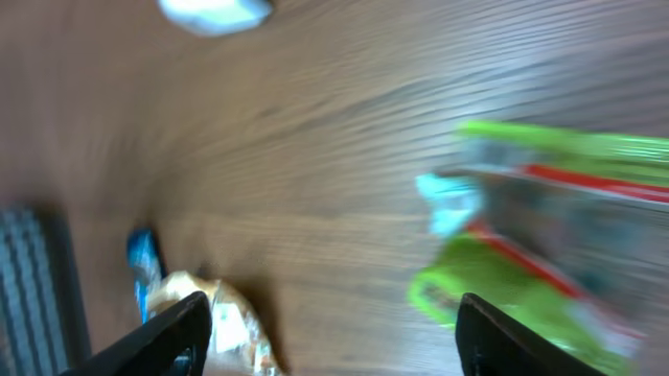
Determine whether the spot at x=293, y=264 or the spot at x=120, y=207 is closer to the camera.
=> Should be the spot at x=293, y=264.
How far off is the spot at x=644, y=125 from whoever took this picture? I need it in cm.
=> Maybe 23.2 centimetres.
The spot at x=120, y=207 from the spot at x=636, y=113, distance? I need it in cm.
=> About 61.9 centimetres apart.
What is the range offset of the spot at x=162, y=137 behind the spot at x=636, y=113? I need it in cm.
=> About 22.1 centimetres.
Which is further off, the spot at x=607, y=142 or the spot at x=38, y=313?
=> It would be the spot at x=38, y=313.
The spot at x=293, y=264 from the spot at x=607, y=142, distance? I need it in cm.
=> Just about 31.1 centimetres.
